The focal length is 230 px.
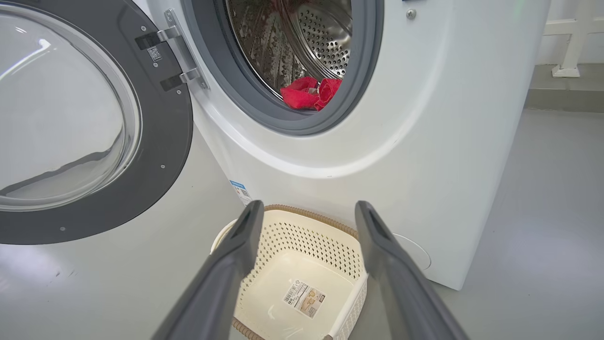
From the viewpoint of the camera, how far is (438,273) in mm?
401

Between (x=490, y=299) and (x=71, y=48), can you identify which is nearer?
(x=71, y=48)

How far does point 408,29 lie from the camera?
0.217 metres

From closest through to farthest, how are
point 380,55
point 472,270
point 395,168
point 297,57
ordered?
point 380,55
point 395,168
point 472,270
point 297,57

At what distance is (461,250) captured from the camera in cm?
33.6

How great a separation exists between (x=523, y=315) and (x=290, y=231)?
0.455 metres

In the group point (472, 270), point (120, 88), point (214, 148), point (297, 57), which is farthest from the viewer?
point (297, 57)

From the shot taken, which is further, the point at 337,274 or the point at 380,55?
the point at 337,274

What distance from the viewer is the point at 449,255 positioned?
354 millimetres

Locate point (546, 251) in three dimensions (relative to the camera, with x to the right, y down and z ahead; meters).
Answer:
(0.491, 0.124, 0.436)

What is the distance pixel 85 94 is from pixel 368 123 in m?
0.438

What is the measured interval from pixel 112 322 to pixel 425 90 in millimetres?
833

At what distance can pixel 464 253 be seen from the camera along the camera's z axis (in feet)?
1.103

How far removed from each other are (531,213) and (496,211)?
6.8 cm

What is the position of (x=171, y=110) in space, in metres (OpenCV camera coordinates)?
(-0.244, -0.151, 0.441)

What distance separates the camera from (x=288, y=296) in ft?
1.657

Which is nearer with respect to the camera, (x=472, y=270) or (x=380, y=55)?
(x=380, y=55)

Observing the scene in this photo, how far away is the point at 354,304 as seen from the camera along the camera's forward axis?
322 mm

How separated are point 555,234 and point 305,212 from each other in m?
0.524

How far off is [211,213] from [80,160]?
18.50 inches

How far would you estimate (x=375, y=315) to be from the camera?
0.440 meters

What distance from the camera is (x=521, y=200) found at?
1.764ft

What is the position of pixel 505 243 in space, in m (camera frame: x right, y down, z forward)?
(0.433, 0.114, 0.474)
